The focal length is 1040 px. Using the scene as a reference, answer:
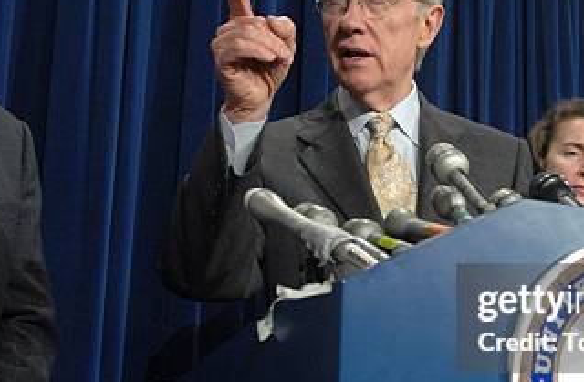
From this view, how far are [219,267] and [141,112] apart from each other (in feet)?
3.43

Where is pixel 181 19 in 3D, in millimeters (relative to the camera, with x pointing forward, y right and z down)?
(2620, -275, -430)

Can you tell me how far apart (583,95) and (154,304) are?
157 centimetres

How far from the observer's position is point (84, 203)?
234 cm

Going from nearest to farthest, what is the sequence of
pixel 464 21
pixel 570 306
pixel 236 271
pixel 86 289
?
pixel 570 306 < pixel 236 271 < pixel 86 289 < pixel 464 21

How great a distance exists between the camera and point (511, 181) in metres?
1.73

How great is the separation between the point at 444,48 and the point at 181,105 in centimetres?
87

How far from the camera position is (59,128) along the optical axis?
2.35 meters

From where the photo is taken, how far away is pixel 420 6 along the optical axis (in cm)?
184

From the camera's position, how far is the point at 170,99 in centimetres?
257

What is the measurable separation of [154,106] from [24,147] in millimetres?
721

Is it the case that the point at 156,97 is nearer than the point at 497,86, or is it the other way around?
the point at 156,97

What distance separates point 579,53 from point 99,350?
1838 mm

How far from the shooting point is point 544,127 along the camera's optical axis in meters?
2.54

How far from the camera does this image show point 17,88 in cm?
243

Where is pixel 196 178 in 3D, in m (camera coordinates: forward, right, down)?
(1.48, -0.14, -0.02)

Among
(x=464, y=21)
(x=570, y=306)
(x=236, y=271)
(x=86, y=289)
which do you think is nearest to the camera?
(x=570, y=306)

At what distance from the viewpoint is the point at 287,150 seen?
1.70m

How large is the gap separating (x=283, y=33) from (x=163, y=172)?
47.8 inches

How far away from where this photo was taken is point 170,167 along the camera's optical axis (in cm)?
252

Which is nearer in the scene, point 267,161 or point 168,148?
point 267,161

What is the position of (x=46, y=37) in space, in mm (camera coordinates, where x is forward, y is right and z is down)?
(2460, -571, -358)

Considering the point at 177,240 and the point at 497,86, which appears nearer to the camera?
the point at 177,240
